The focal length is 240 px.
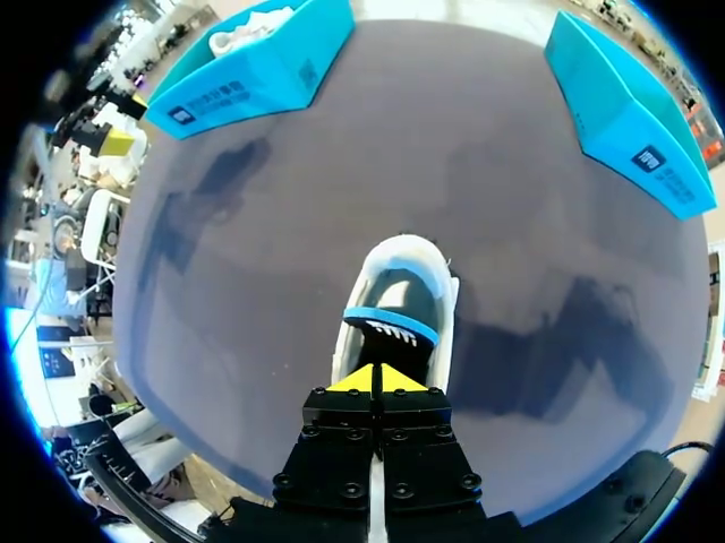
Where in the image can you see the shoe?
(421, 284)

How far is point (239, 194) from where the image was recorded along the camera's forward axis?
0.277 meters

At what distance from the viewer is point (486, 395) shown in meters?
0.216

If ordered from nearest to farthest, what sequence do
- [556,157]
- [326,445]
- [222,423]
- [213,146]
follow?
1. [326,445]
2. [556,157]
3. [222,423]
4. [213,146]

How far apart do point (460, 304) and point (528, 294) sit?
7.9 centimetres

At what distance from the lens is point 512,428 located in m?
0.206

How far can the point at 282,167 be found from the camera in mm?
269

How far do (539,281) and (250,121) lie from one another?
1.548 ft

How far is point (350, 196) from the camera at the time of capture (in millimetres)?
252

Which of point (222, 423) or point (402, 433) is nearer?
point (402, 433)

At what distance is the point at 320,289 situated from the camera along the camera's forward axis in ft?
0.819

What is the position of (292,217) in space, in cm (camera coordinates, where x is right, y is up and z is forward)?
(-10.0, 7.1, 26.1)

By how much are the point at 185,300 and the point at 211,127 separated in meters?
0.322

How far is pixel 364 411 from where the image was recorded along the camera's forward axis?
2.91 inches

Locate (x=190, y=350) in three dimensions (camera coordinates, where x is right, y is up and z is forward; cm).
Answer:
(-29.3, -11.2, 27.5)

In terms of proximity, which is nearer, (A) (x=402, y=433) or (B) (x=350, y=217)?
(A) (x=402, y=433)

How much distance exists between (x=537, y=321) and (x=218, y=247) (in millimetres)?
410

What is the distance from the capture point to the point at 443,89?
0.813 ft
